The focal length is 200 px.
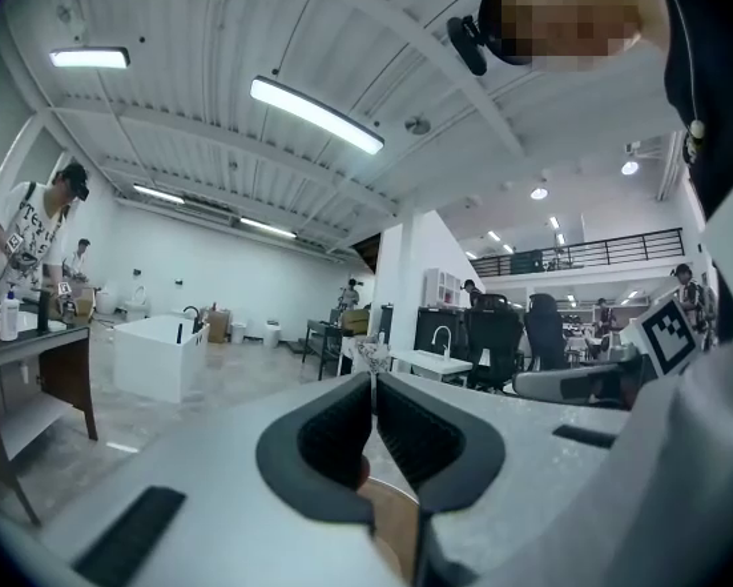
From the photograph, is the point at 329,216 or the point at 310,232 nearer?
the point at 329,216

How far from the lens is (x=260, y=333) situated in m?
4.530

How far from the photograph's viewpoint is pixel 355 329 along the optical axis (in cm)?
335.3

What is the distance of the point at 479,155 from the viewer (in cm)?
162.1

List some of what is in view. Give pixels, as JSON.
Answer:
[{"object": "tan bin", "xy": [395, 529]}]

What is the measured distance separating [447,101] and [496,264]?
5.926 meters

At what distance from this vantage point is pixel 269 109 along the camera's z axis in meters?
1.399

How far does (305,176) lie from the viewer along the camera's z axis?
217.1 cm

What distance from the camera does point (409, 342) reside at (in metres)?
2.365

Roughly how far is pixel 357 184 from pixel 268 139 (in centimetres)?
127.3

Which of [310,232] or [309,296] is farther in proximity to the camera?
[309,296]

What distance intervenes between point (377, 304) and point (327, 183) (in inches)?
74.44

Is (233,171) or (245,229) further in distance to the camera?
(245,229)

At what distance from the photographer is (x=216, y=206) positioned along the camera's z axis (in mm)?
3405

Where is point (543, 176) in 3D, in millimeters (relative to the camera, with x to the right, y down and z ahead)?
(4827, -3067, 3817)

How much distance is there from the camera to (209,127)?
4.753ft

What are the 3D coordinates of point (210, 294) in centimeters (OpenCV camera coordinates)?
(-356.3, 9.4, 395.5)

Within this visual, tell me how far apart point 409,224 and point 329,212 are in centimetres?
168.2
